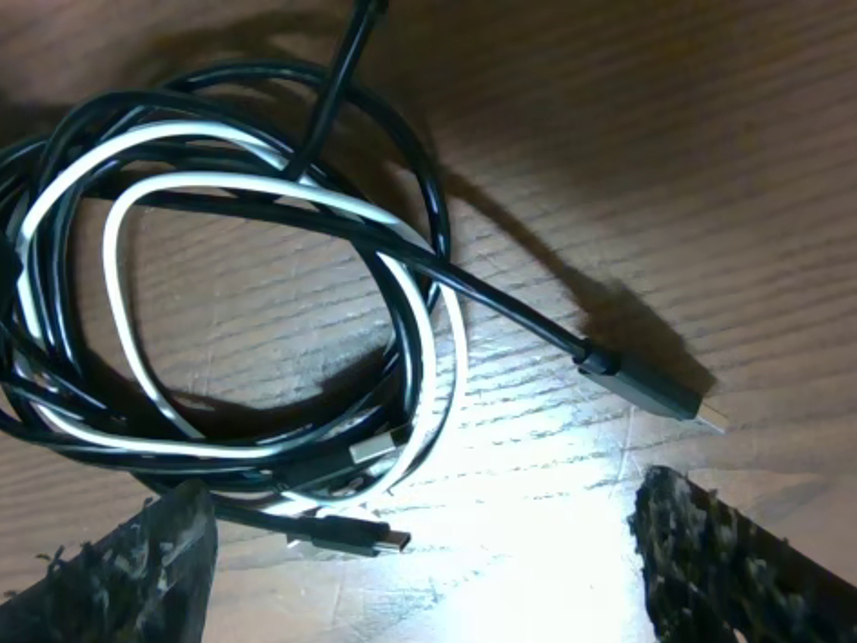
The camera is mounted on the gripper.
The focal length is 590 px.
How far should I advance the hand so its fingertips are level with the plug @ (656, 385)? (Unit: cm) Answer in a sentence.
Answer:
I'd say 6 centimeters.
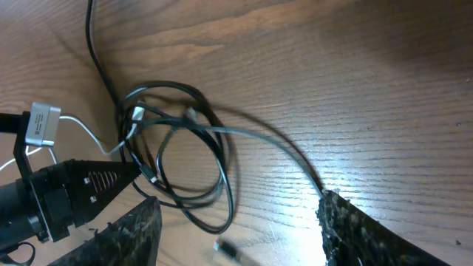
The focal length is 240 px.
How far should I advance the hand so its fingertips are level with the coil @ (222, 159)? (Unit: cm) Answer in a sentence.
Answer:
I'd say 13 centimeters.
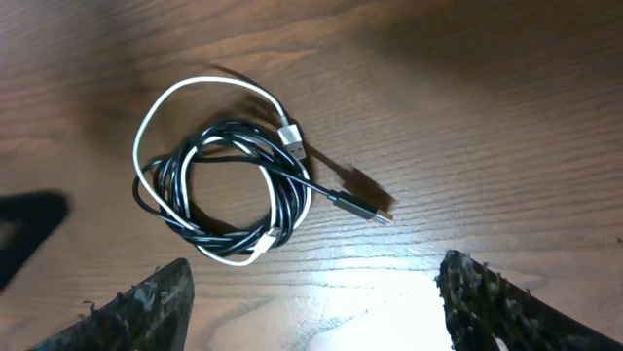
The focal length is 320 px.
How far should I advance the hand so its fingertips are level with the black plug @ (375, 209)? (Unit: cm) Answer in a sentence.
Answer:
I'd say 11 centimeters.
